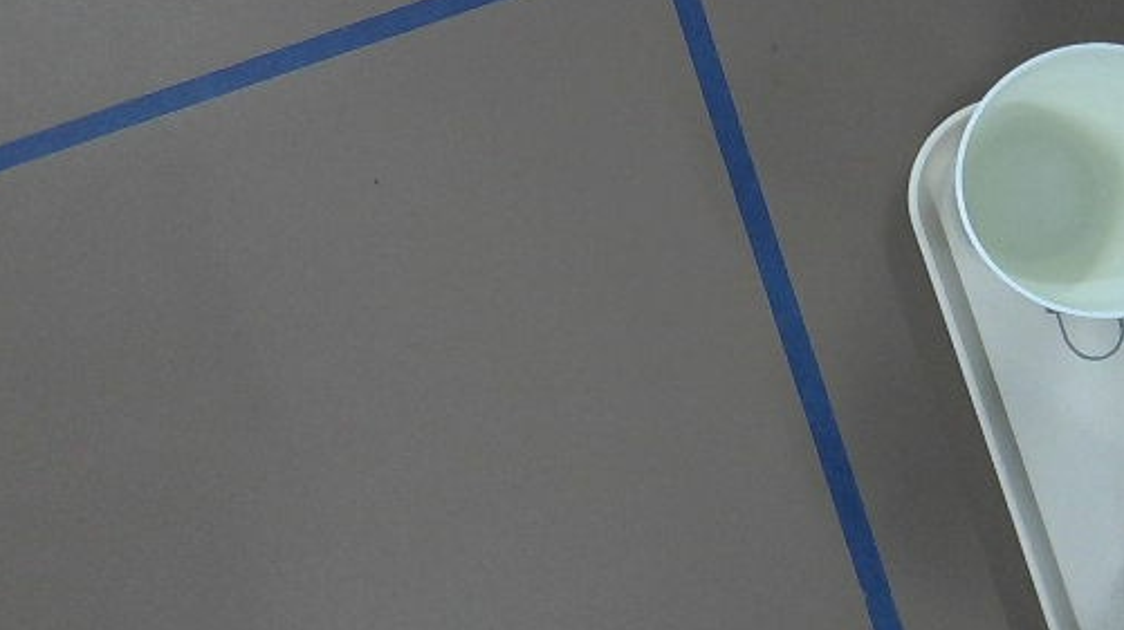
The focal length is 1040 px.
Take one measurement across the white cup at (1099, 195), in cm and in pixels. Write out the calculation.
Actual size ≈ 8.3 cm
Edges: (1099, 43), (1099, 317)
Apparent size = 317 - 43 = 274 px
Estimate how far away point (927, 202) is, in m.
0.372
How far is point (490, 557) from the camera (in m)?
0.386
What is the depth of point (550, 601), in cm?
38.3
